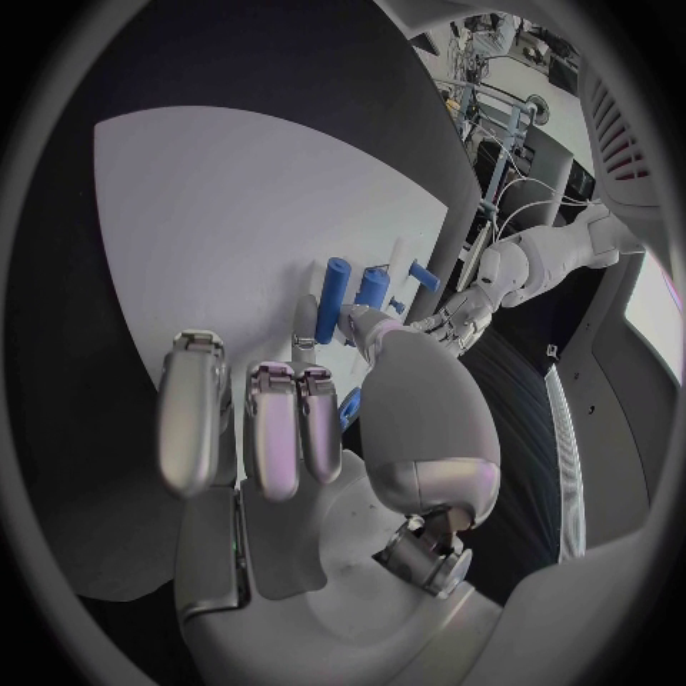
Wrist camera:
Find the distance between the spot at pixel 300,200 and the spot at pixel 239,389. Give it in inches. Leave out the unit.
4.5

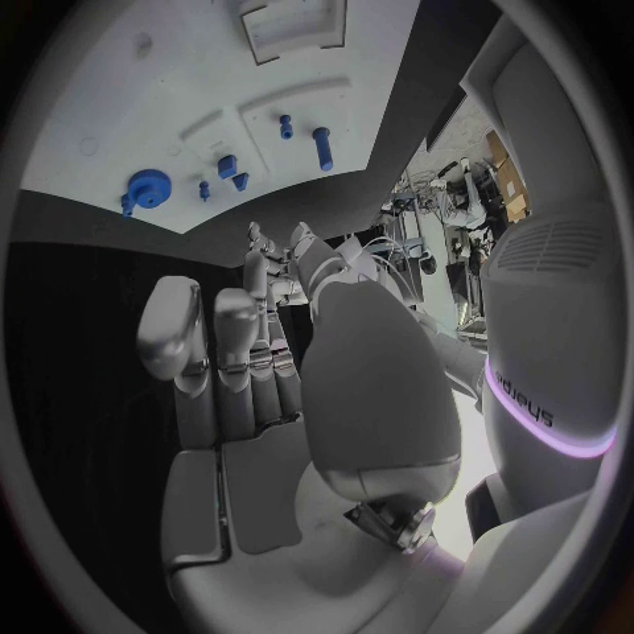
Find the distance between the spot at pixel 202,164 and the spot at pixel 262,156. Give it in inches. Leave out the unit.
3.0

